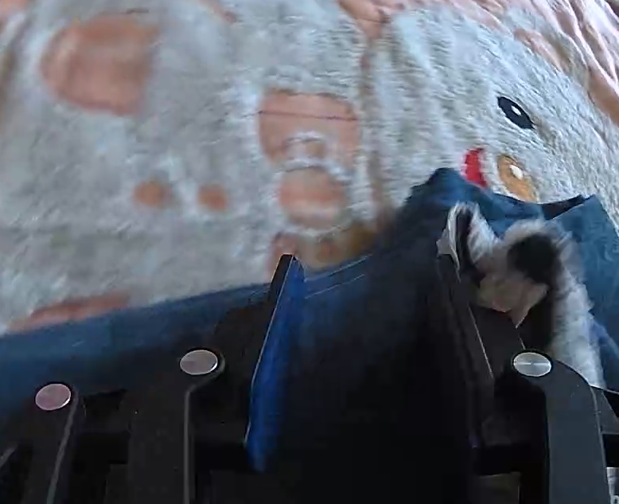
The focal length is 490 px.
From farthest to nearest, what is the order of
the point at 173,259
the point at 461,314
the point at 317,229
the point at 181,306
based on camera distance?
the point at 317,229 → the point at 173,259 → the point at 181,306 → the point at 461,314

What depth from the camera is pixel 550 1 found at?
0.423 m

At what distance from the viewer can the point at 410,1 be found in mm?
283

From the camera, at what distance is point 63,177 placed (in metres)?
0.146

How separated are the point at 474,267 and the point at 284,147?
0.086 metres

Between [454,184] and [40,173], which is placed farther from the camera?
[454,184]

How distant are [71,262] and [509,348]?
120 mm

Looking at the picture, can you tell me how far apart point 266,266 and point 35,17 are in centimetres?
13.7

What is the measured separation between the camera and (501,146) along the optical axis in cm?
25.2

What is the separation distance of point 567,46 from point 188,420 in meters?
0.427

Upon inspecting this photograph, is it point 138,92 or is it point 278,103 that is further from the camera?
point 278,103

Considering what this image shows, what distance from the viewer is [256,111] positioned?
18.9 centimetres

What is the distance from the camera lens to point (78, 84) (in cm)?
16.1

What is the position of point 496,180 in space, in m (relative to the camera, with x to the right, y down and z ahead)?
(0.094, -0.035, 0.235)

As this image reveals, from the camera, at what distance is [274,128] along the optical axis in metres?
0.190

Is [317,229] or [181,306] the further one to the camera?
[317,229]

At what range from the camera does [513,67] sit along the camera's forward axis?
1.006 ft

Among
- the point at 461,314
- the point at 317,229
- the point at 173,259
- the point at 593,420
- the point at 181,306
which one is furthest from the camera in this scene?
the point at 317,229

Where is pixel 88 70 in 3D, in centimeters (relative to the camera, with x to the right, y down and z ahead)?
(-8.6, -6.4, 16.4)

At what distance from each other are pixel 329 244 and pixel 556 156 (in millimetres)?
180

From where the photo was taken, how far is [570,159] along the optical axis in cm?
27.5

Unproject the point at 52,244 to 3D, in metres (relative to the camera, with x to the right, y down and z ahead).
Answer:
(-0.078, 0.001, 0.136)

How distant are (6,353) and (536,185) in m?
0.252
